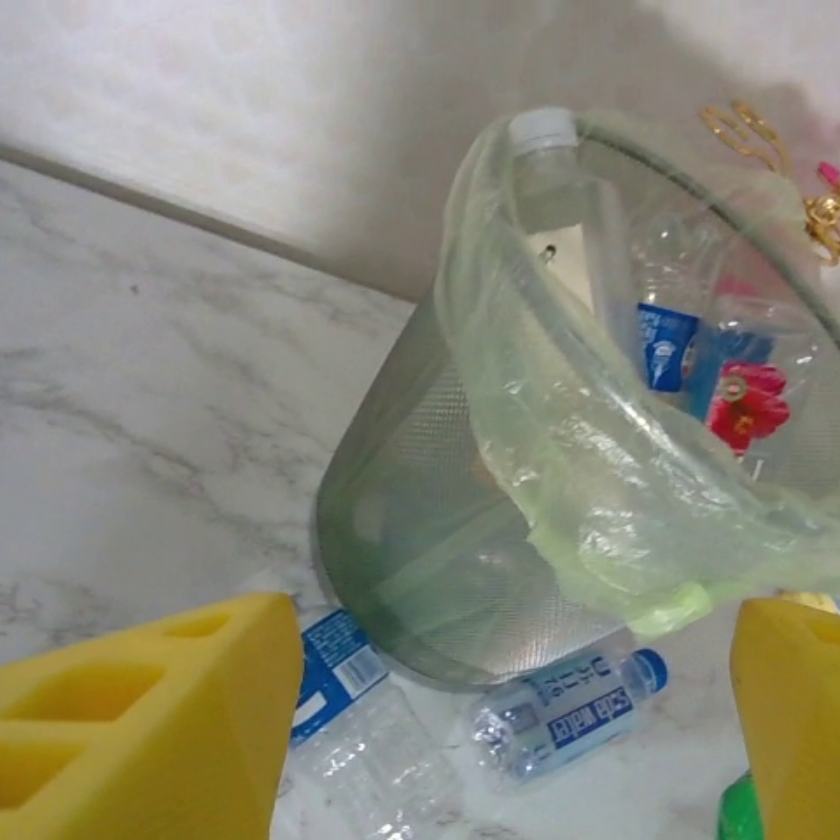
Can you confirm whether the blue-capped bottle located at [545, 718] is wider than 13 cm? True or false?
False
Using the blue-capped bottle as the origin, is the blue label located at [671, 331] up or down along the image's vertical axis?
Up
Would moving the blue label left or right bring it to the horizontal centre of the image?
Left
